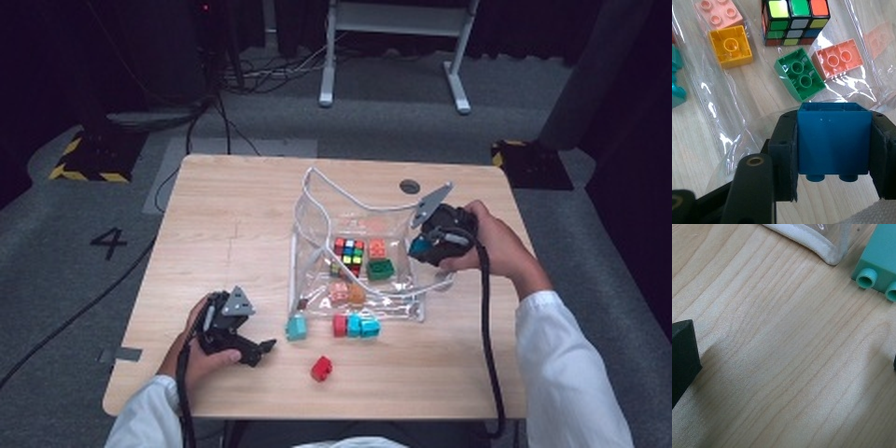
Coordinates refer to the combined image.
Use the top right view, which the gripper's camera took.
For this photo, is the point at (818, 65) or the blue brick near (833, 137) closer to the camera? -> The blue brick near (833, 137), I think.
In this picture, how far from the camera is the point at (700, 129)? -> The depth is 21.4 centimeters.
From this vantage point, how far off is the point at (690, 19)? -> Depth: 22.1 centimeters.
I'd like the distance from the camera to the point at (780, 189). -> The point at (780, 189) sits about 7.2 centimeters away.
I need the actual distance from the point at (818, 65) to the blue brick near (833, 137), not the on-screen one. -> Around 14.0 centimeters, point to point.
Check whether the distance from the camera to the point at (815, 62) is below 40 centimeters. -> Yes.
